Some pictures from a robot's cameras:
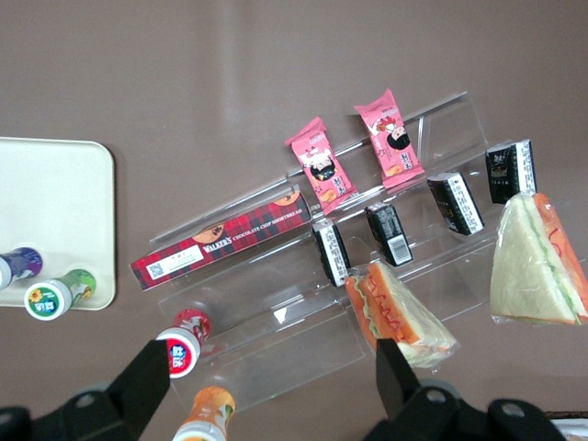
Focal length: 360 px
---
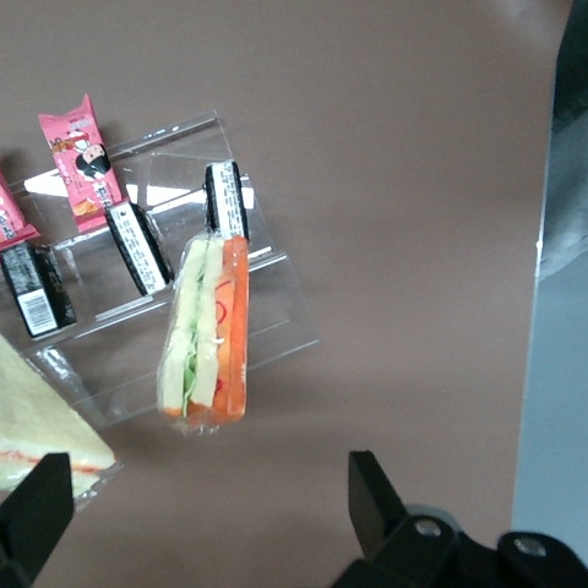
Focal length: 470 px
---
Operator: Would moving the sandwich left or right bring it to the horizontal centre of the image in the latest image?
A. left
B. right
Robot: B
